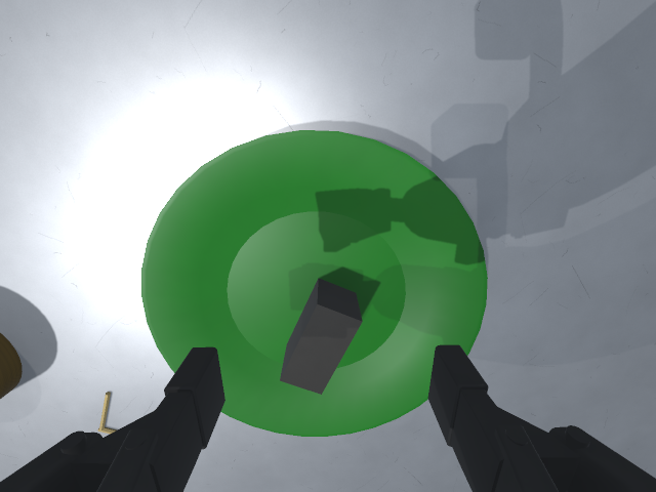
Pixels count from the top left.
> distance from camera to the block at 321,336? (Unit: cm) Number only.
17.6
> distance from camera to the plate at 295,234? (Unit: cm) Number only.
19.3
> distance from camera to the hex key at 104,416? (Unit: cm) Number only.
24.5
